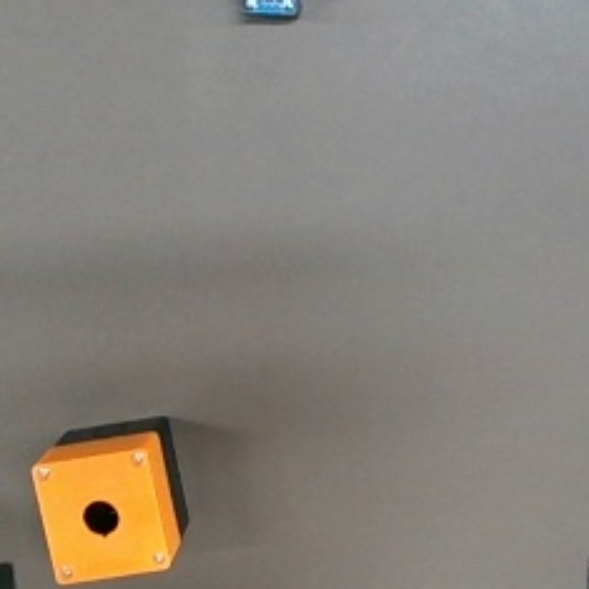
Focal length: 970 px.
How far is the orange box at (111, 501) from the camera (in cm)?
57.7
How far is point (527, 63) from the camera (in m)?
0.605
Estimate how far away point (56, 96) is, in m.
0.613
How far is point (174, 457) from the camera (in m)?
0.635
